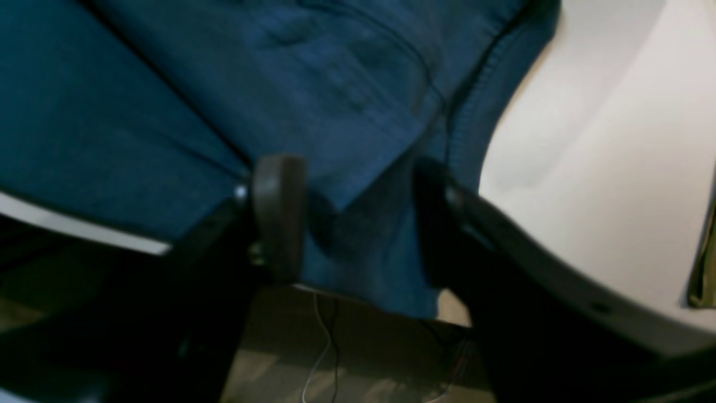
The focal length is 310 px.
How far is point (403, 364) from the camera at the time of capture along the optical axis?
105.2cm

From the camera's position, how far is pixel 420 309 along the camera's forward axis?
0.158 m

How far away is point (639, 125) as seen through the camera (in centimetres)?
21.5

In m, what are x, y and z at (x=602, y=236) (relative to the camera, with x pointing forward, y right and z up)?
(0.219, 0.176, -0.025)

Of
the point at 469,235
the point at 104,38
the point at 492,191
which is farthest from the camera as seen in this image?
the point at 492,191

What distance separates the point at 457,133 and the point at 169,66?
0.437 feet

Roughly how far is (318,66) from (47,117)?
112mm

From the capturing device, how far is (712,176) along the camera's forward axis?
0.793 feet

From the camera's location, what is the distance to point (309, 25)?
0.428 feet

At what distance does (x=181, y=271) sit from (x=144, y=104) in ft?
0.339

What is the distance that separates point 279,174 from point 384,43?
0.085m

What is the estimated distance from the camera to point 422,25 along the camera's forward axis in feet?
0.438

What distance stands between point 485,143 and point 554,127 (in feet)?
0.206

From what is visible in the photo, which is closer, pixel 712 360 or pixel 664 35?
pixel 712 360

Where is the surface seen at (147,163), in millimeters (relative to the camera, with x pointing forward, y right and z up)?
(132, -91, 17)

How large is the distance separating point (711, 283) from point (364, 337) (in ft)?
2.901

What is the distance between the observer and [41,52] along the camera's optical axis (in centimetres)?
12.1

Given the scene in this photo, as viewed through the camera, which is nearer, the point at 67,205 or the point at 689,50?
the point at 67,205

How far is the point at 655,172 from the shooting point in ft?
0.737

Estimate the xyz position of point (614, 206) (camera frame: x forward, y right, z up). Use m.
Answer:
(0.218, 0.183, -0.003)

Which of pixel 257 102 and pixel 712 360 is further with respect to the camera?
pixel 257 102

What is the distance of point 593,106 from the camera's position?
202 mm

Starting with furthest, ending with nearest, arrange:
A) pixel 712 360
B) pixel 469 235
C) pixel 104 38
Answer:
1. pixel 104 38
2. pixel 469 235
3. pixel 712 360
